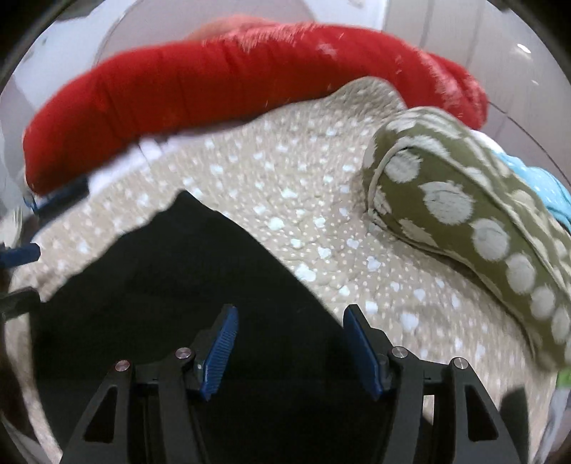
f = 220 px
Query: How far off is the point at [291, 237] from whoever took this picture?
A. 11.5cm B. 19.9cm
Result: B
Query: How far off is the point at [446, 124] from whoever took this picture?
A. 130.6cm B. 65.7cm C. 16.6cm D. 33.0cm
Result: C
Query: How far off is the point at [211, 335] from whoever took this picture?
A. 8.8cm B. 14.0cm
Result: A
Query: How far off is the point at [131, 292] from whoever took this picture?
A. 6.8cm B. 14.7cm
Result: B
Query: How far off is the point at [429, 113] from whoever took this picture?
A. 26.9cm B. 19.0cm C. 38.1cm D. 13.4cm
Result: B
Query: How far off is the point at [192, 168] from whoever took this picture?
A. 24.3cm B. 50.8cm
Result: A
